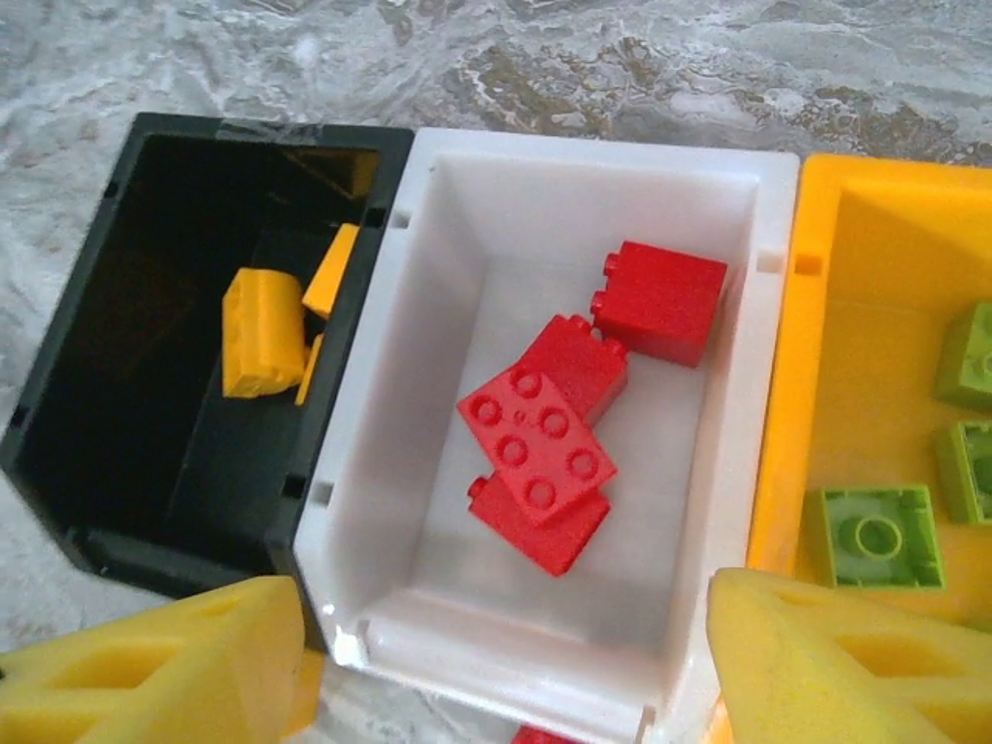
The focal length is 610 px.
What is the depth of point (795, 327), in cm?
15.8
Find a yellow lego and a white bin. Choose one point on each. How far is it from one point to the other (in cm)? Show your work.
Yellow lego: pixel (264, 310), depth ≈ 25.2 cm
White bin: pixel (507, 223), depth ≈ 23.3 cm
Gap in the image plane ≈ 10.6 cm
Depth gap = 25.2 − 23.3 = 1.9 cm
Total distance = √(gap in the image plane² + depth gap²) = √(10.6² + 1.9²) = 10.8 cm
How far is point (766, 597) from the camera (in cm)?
7.8
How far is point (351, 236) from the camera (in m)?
0.249
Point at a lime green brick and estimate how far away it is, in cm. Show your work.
Location: (870, 535)
Edges: (870, 488), (874, 586)
Size in pixels = √((874 − 870)² + (586 − 488)²) = 98 px
Real size ≈ 3.0 cm
Distance from the camera = focal length × real size ÷ size in pixels = 610 × 3.0 ÷ 98 = 18.7 cm
